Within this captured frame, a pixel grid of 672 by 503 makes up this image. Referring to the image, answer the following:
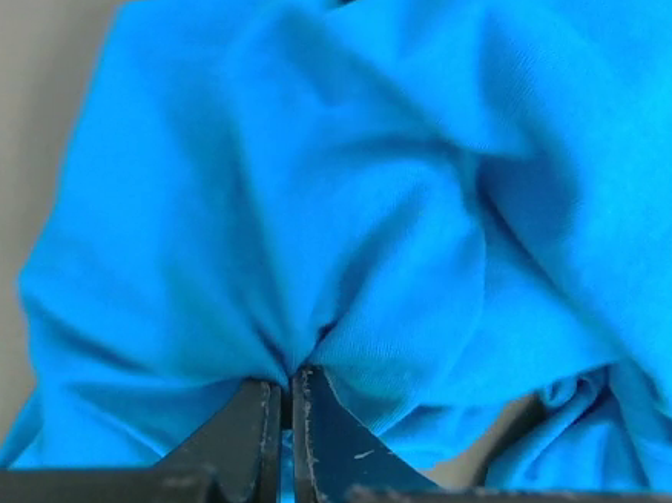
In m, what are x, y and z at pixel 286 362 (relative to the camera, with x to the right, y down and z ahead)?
(-0.011, 0.024, 0.128)

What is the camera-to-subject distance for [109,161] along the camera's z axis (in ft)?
0.436

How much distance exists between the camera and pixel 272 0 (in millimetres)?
136

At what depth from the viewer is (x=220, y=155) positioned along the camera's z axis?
136 millimetres

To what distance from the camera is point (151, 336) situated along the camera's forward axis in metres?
0.130

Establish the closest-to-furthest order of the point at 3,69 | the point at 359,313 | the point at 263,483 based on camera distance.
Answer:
the point at 263,483 → the point at 359,313 → the point at 3,69

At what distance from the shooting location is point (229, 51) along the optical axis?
0.445 feet

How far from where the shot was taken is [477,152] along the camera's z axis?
0.153 meters

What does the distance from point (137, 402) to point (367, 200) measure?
0.234ft

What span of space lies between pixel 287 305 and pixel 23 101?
3.79 inches

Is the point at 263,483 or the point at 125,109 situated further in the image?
the point at 125,109

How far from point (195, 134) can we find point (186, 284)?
0.035m

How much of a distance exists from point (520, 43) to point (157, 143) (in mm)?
87

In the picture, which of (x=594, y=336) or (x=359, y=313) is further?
(x=594, y=336)

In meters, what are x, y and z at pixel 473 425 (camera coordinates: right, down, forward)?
(0.040, 0.051, 0.176)

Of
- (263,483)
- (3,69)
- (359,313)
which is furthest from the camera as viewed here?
(3,69)

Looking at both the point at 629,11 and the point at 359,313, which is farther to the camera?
the point at 629,11

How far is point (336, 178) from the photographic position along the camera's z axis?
0.455 feet

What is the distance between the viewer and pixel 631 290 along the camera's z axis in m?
0.161

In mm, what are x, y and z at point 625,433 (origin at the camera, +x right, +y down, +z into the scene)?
(106, 67, 225)

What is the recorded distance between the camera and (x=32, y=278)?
128 mm

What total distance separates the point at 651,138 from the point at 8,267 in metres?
0.173

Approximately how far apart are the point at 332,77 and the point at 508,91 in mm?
42
